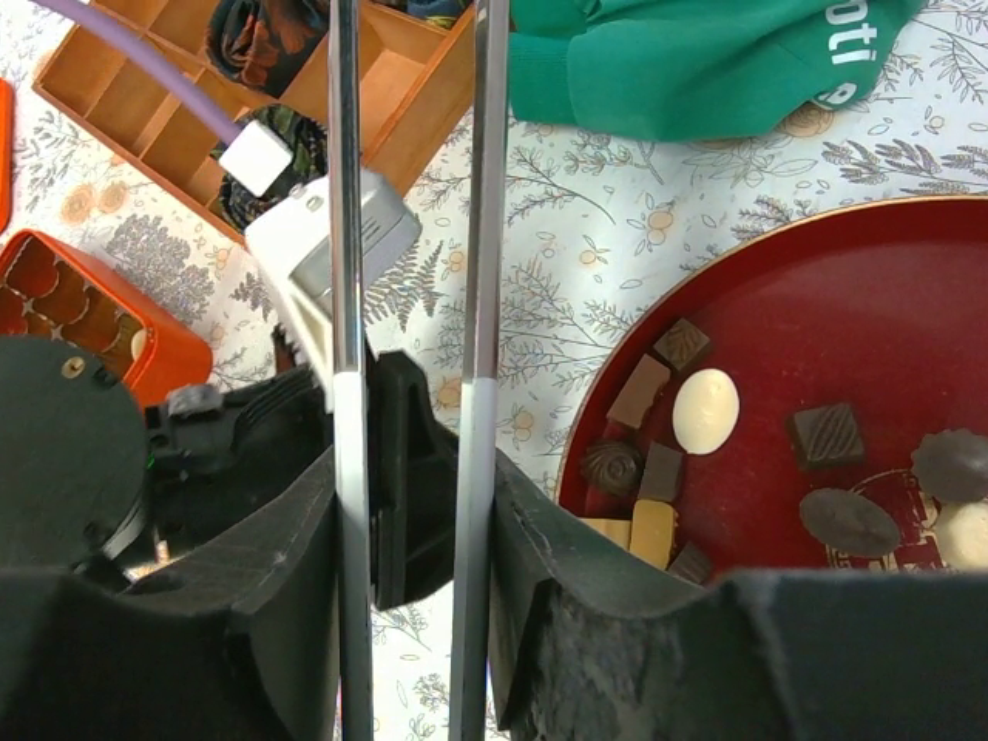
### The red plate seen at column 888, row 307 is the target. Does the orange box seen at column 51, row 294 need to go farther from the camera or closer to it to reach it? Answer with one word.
closer

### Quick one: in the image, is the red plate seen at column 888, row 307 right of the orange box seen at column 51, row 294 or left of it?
right

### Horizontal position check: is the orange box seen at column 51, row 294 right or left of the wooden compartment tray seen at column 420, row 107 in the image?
left

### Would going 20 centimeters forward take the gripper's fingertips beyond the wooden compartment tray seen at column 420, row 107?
nope

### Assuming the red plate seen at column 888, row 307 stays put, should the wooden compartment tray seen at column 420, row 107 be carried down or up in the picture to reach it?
down

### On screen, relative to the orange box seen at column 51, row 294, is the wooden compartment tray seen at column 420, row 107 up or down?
up

